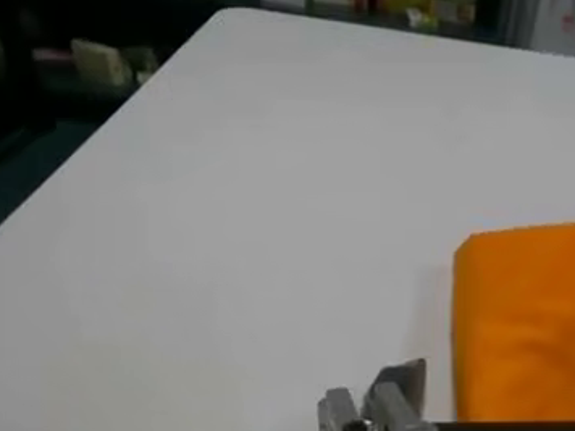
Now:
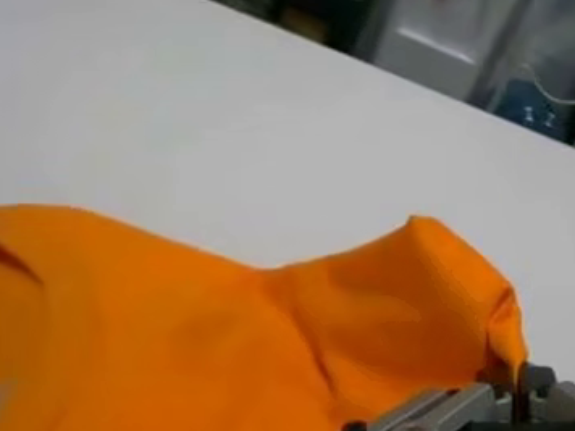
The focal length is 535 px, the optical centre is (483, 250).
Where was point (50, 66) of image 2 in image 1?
[479, 117]
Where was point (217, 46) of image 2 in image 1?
[545, 80]
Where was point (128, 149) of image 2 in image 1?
[566, 161]
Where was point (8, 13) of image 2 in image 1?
[429, 90]
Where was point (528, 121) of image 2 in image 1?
out of view
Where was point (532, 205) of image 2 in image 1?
out of view
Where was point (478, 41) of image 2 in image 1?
out of view
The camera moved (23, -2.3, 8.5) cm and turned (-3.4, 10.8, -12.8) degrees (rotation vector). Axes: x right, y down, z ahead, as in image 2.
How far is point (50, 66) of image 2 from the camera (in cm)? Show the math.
Match in image 1: (479, 117)
Lens distortion: small
Without the rotation = (479, 117) rotated by (3.4, -10.8, 12.8) degrees = (411, 72)
Disparity in x = 411 - 50 = 361 px
Pixels from centre = 411 - 483 = -72 px
Depth = (focal length · move right - pixels from centre · move ahead) / disparity = (535 · 23 - (-72) · 8.5) / 361 = (12305 - (-612)) / 361 = 12917 / 361 = 35.8 cm
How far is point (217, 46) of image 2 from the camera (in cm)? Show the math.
Match in image 1: (545, 80)
Lens distortion: small
Without the rotation = (545, 80) rotated by (3.4, -10.8, 12.8) degrees = (485, 54)
Disparity in x = 485 - 217 = 268 px
Pixels from centre = 485 - 483 = 2 px
Depth = (focal length · move right - pixels from centre · move ahead) / disparity = (535 · 23 - 2 · 8.5) / 268 = (12305 - 17) / 268 = 12288 / 268 = 45.9 cm
